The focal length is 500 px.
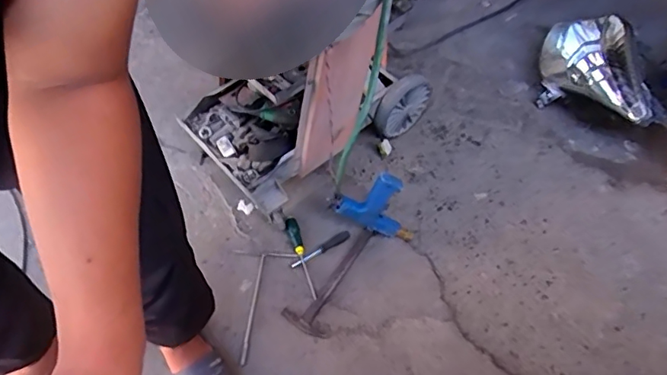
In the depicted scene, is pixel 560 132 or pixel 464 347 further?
pixel 560 132

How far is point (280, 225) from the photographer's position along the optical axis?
49.53 inches

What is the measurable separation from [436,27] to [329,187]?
0.805 m

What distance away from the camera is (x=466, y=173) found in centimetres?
138.8

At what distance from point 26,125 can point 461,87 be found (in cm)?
140.3

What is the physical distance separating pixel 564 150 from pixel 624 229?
0.262 m

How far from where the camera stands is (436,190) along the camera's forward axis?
1.371 metres

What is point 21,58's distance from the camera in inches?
14.12

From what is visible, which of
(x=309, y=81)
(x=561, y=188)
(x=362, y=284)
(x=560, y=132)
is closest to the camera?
(x=309, y=81)

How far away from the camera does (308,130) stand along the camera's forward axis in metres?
1.164

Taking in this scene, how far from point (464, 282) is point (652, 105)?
671 mm

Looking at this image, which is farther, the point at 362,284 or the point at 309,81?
the point at 362,284

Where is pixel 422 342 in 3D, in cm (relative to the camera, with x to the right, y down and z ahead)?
(20.1, 35.1, 112.7)

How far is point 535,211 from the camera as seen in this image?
131.4cm

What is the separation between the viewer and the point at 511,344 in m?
1.127

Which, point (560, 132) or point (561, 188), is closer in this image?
point (561, 188)

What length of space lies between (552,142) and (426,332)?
67.9cm

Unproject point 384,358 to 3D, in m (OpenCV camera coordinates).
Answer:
(0.112, 0.379, 1.103)

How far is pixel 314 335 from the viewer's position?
112.5cm

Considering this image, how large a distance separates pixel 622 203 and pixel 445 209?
1.514 feet

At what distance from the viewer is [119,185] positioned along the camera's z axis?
1.235ft

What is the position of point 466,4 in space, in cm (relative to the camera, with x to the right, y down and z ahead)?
(49.6, -68.1, 185.8)

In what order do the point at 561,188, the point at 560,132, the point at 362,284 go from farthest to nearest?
the point at 560,132 > the point at 561,188 > the point at 362,284
